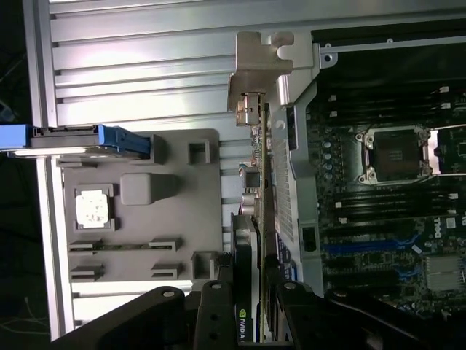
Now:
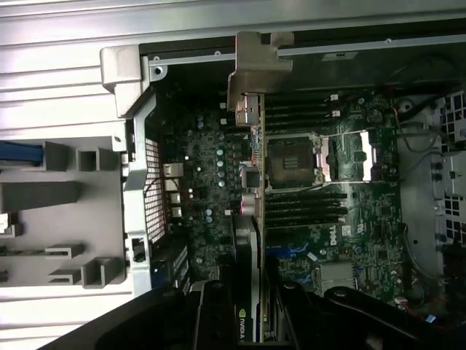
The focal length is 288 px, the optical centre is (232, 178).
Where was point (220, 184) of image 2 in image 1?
[327, 176]
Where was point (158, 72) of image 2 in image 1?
[327, 59]
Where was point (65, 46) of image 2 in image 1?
[162, 38]
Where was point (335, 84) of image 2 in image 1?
[446, 76]
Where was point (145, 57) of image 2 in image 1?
[316, 44]
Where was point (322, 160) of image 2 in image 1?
[430, 152]
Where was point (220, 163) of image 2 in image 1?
[328, 156]
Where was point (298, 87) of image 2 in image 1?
[408, 79]
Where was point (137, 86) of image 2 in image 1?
[309, 73]
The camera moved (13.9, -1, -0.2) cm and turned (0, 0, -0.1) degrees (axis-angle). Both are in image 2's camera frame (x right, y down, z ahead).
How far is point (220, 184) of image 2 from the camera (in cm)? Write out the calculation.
Same point in image 1: (327, 176)
Lens distortion: small
Corrected for the turn = (327, 176) rotated by (0, 0, 0.1) degrees = (327, 176)
Shift in x = 327 − 220 = 107 px
Pixels from centre = 327 − 232 = 95 px
Depth = (focal length × move right − pixels from centre × move ahead) / shift = (288 × 13.9 − 95 × (-0.2)) / 107 = (4003.2 − (-19)) / 107 = 4022.2 / 107 = 37.6 cm
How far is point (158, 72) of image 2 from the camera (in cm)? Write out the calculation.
Same point in image 1: (327, 59)
Lens distortion: small
Corrected for the turn = (327, 59) rotated by (0, 0, 0.1) degrees = (327, 59)
Shift in x = 327 − 158 = 169 px
Pixels from centre = 327 − 232 = 95 px
Depth = (focal length × move right − pixels from centre × move ahead) / shift = (288 × 13.9 − 95 × (-0.2)) / 169 = (4003.2 − (-19)) / 169 = 4022.2 / 169 = 23.8 cm
